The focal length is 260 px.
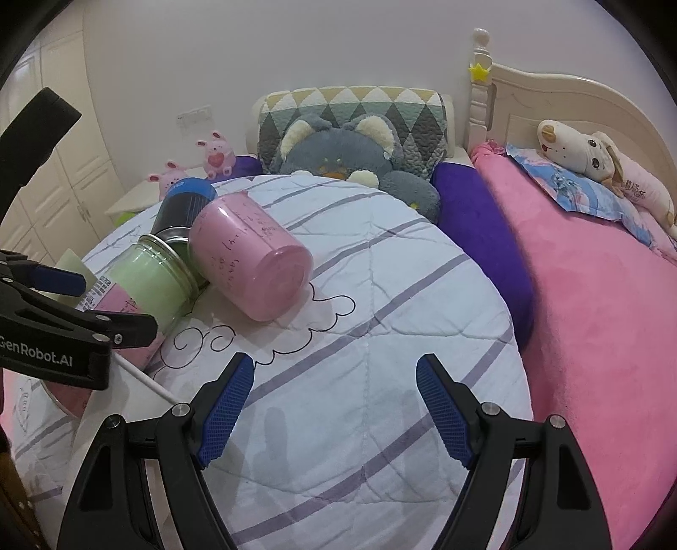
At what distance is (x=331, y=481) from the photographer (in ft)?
0.319

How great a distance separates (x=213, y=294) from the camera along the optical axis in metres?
0.189

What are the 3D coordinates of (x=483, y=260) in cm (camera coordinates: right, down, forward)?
(26.5, -5.2, 40.5)

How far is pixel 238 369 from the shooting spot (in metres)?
0.099

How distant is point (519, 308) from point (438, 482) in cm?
37.7

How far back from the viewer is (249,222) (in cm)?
14.4

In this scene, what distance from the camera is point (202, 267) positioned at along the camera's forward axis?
15.5cm

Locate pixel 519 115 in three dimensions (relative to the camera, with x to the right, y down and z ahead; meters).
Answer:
(0.702, -0.656, 0.625)

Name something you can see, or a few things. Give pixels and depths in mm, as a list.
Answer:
- striped quilt [381, 339]: 149 mm
- pink cup [254, 260]: 133 mm

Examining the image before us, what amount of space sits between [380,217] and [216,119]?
3.959ft

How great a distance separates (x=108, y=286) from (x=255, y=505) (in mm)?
149

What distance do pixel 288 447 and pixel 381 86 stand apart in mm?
1029

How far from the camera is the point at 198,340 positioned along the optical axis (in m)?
0.160

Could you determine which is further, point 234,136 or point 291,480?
point 234,136

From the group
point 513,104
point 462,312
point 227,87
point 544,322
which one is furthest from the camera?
point 227,87

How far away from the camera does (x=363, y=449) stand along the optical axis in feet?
0.351

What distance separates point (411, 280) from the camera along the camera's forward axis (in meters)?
0.179

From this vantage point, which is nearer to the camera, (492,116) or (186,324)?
(186,324)
